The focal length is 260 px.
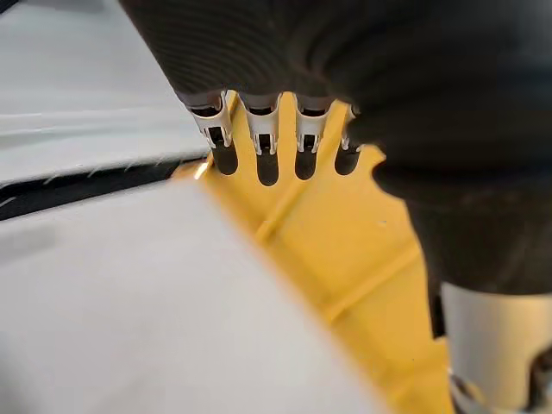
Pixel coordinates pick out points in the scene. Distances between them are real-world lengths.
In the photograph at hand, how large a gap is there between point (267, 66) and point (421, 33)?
3.9cm

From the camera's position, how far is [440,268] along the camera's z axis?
0.238 feet

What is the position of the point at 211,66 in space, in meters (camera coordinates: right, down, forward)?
(-0.021, -0.044, 0.077)

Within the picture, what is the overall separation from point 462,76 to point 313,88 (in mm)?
41

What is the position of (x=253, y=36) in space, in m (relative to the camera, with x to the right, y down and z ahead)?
(-0.008, -0.046, 0.065)

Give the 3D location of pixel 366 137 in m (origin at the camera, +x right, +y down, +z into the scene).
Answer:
(0.022, -0.021, 0.070)

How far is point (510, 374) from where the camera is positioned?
0.070 m

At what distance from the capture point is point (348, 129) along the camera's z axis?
0.243ft

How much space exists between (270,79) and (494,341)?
0.097 meters

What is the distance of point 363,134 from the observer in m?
0.069

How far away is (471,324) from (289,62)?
0.088m

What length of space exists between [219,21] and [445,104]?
0.058 m

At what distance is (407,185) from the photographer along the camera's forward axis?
2.61 inches

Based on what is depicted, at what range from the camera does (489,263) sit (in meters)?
0.061

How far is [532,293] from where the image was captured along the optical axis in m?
0.061

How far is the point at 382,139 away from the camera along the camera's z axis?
0.214 ft

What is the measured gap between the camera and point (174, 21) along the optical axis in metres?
0.070

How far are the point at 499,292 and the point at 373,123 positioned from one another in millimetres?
52
